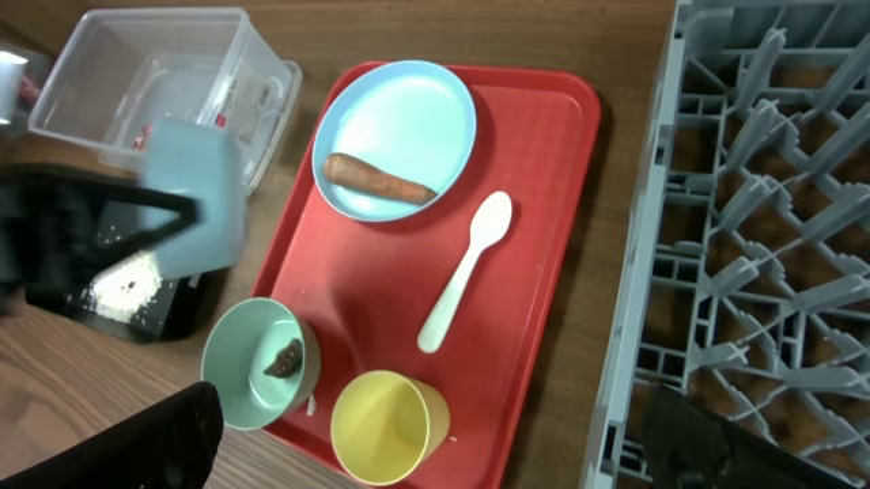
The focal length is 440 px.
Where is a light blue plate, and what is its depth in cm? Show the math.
Position in the image: (400, 120)
Edges: (331, 204), (457, 78)
Size in pixels = √((457 - 331)² + (204 - 78)²) = 178 px
True size ≈ 18.4 cm
Distance from the camera = focal length · true size / size in pixels = 440 · 18.4 / 178 = 45.5 cm
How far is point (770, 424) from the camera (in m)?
0.30
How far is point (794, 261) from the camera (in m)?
0.32
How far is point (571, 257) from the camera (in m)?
0.38
